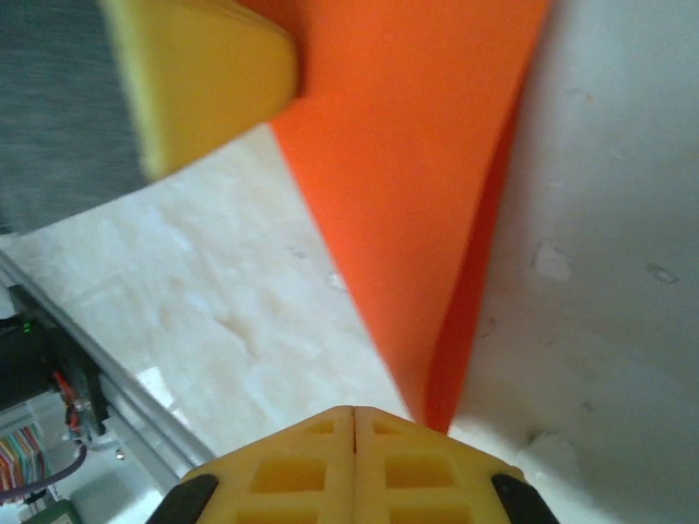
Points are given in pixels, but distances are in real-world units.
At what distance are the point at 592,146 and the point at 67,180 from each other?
95 mm

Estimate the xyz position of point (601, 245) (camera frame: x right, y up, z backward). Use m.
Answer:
(0.041, 0.004, -0.070)

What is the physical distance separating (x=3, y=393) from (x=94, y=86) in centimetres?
36.7

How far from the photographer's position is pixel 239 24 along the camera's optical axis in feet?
0.271

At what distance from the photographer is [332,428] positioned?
8.0 cm

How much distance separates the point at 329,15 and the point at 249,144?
0.045 metres

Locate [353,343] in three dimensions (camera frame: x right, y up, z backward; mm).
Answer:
(1, -21, -118)

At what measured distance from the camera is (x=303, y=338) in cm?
13.2

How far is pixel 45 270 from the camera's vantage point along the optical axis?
0.334m

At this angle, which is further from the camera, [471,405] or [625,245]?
[471,405]

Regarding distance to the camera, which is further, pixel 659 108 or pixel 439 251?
pixel 439 251

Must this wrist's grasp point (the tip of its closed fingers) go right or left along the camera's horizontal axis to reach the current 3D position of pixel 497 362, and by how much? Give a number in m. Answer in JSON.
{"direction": "right", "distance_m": 0.030}

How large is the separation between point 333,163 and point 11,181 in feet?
0.214

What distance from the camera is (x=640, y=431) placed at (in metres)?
0.074

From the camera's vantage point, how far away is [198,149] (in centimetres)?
8.7

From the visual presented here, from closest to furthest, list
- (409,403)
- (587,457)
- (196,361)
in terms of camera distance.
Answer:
(587,457)
(409,403)
(196,361)

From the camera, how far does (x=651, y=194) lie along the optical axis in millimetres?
64

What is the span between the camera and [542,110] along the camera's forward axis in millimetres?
70

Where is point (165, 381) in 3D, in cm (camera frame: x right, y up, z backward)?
(-9.7, -6.0, -22.4)

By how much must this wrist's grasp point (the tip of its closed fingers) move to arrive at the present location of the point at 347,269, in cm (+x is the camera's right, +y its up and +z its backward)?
(-0.1, 3.5, -1.6)

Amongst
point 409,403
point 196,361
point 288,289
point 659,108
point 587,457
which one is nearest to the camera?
point 659,108

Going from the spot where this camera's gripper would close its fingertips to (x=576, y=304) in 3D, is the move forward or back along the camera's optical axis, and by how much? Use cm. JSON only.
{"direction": "back", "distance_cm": 1.8}

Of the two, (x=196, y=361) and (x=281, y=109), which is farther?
(x=196, y=361)

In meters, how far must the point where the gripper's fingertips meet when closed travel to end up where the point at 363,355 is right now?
0.026

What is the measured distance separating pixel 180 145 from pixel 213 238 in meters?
0.070

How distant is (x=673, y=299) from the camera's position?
66 millimetres

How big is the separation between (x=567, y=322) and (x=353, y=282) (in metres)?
0.050
